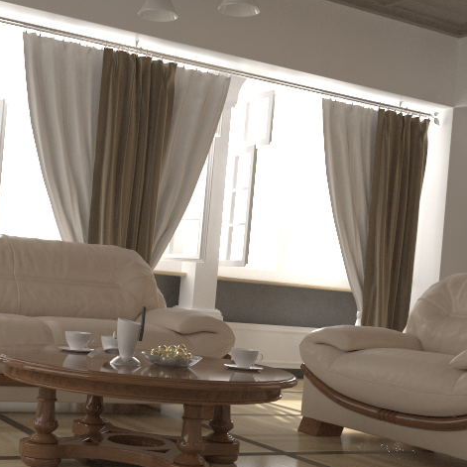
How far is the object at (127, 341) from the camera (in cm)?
316.1
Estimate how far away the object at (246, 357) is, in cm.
337.1
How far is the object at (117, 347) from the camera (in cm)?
334.1
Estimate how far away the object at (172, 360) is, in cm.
325.5
